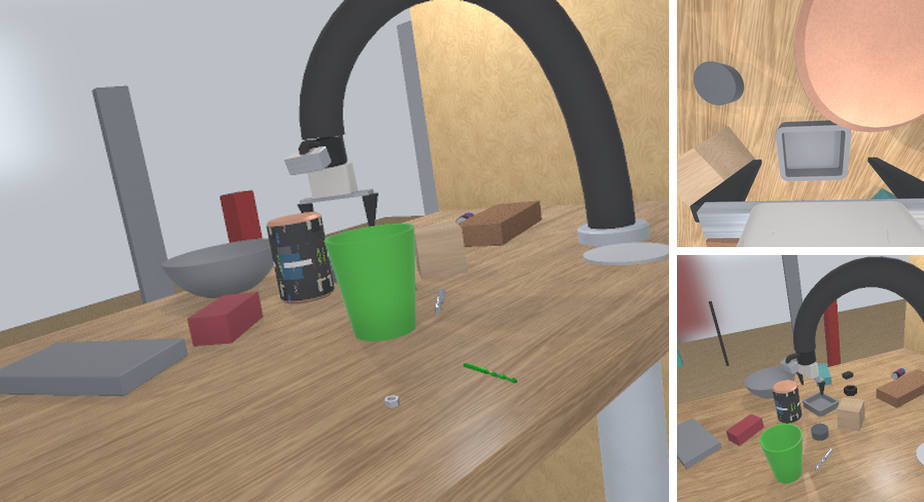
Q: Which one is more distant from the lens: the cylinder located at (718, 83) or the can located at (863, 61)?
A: cylinder
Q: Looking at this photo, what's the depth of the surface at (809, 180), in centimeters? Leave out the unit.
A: 17.9
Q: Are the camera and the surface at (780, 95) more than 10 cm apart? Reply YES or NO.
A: YES
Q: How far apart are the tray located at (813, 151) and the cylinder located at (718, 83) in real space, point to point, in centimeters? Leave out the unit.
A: 14.5
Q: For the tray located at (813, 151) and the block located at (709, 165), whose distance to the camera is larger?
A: tray
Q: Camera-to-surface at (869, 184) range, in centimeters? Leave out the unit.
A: 20.5
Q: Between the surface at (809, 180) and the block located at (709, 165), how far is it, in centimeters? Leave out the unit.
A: 12.1
